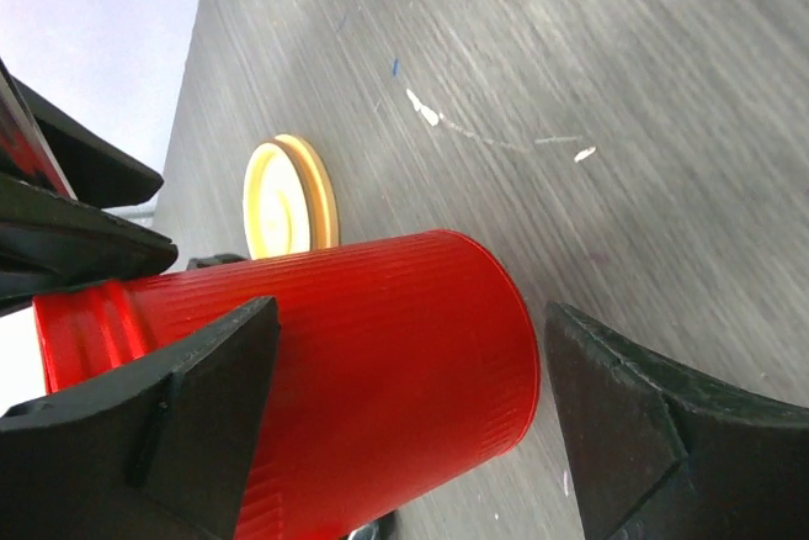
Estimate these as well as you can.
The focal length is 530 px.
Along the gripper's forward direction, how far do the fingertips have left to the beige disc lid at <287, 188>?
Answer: about 6.5 inches
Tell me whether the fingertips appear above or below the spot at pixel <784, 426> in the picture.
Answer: above
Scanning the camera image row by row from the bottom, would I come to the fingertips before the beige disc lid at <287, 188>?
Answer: yes
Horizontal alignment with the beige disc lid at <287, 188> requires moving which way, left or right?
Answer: left
